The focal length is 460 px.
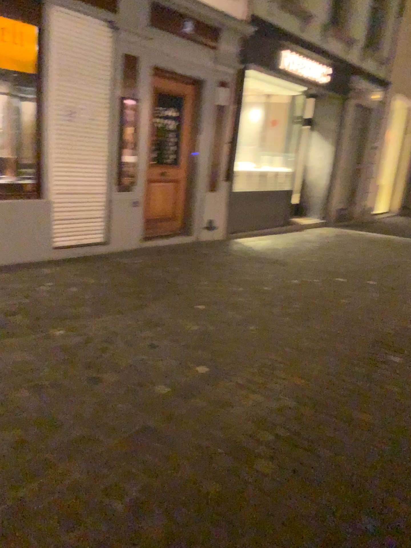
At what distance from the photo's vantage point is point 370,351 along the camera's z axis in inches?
144

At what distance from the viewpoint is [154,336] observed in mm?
3529

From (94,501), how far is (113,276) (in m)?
3.13

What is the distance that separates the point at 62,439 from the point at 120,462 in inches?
13.4

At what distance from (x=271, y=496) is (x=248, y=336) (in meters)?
1.84

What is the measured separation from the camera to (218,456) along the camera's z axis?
2184mm

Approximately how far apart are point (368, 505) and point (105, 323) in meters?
2.32

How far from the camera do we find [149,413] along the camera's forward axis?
2504 mm

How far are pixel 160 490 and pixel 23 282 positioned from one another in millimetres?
2882

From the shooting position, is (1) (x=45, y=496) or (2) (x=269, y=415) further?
(2) (x=269, y=415)

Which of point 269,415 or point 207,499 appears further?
point 269,415

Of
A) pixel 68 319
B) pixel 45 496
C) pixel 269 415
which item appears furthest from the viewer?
pixel 68 319

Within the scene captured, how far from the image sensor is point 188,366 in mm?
3119

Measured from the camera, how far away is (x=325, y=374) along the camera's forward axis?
10.4 feet

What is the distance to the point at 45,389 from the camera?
8.56ft

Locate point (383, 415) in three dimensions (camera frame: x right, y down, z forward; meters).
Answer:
(1.06, 0.87, 2.70)

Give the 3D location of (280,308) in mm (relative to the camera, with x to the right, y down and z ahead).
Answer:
(745, 396, 4484)

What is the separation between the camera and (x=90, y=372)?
2.86m

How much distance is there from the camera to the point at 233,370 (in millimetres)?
3117

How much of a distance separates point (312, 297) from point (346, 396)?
7.02 feet

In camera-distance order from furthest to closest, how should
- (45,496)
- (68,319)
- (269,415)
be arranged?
(68,319), (269,415), (45,496)

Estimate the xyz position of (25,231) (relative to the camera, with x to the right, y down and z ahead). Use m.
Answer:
(-1.88, -0.39, 4.78)
